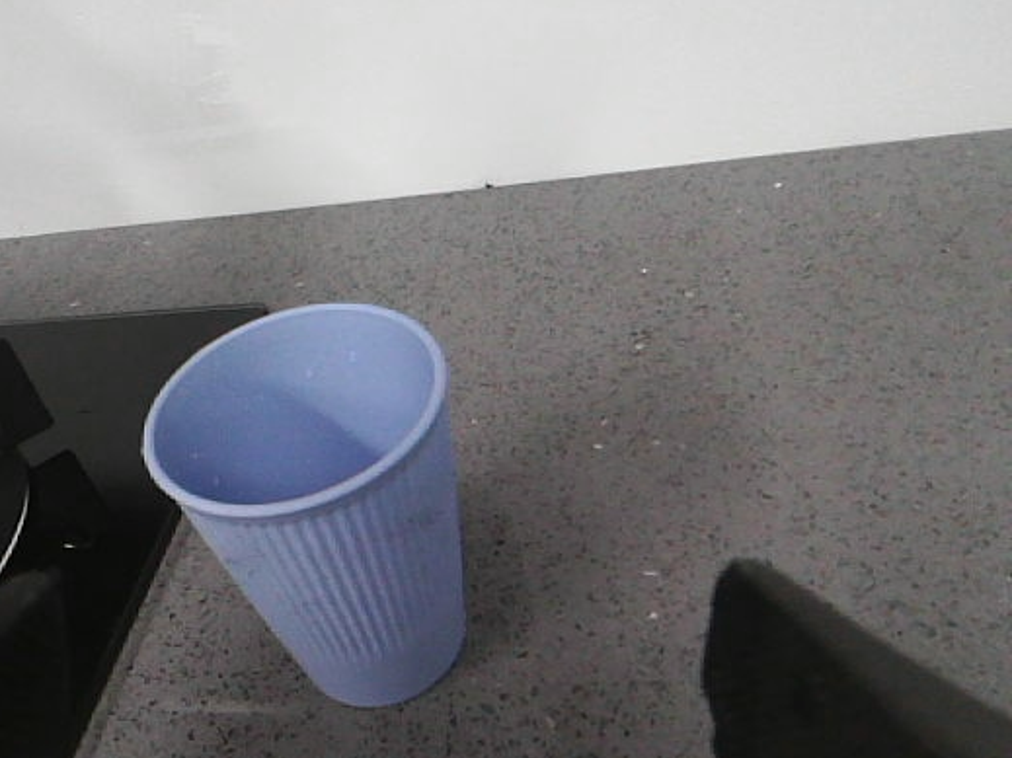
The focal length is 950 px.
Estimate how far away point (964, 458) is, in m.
0.319
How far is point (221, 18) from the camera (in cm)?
49.3
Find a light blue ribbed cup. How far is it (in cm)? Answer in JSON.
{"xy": [299, 441], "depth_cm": 29.9}
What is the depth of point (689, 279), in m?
0.424
